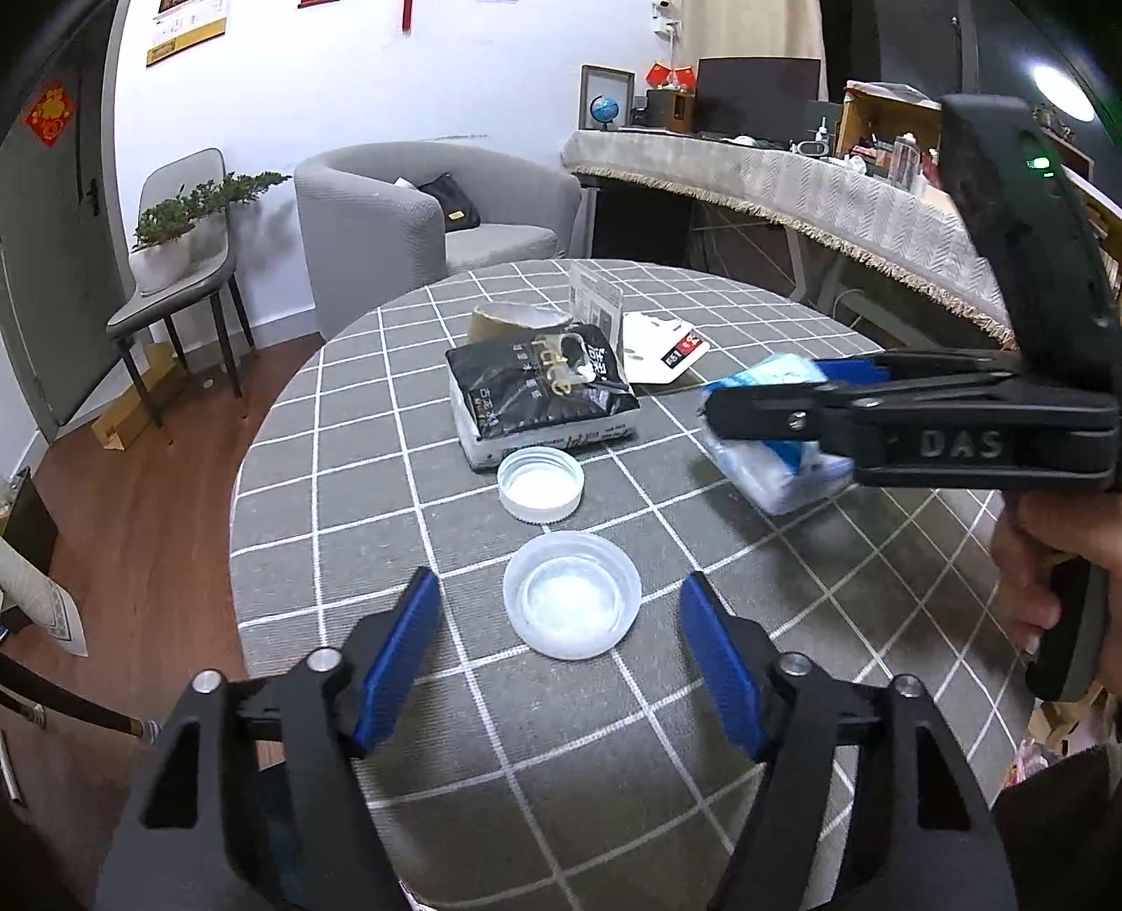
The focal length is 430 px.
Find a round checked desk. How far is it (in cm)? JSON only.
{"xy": [365, 533], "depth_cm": 14.1}
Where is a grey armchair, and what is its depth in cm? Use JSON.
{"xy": [421, 209], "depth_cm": 66.9}
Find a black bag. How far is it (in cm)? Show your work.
Location: (541, 392)
Endpoints: (452, 404), (617, 367)
Size in the image = √((617 − 452)² + (404 − 367)²) = 169 px
Real size ≈ 7.1 cm
Depth = focal length × real size ÷ size in the image = 430 × 7.1 ÷ 169 = 18.1 cm
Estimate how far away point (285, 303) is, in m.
1.276
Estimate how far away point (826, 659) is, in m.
0.111
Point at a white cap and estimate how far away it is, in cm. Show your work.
Location: (541, 483)
Endpoints: (496, 485), (584, 485)
Size in the image = 584 − 496 = 88 px
Real size ≈ 3.1 cm
Depth = focal length × real size ÷ size in the image = 430 × 3.1 ÷ 88 = 15.1 cm
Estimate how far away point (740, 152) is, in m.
0.782
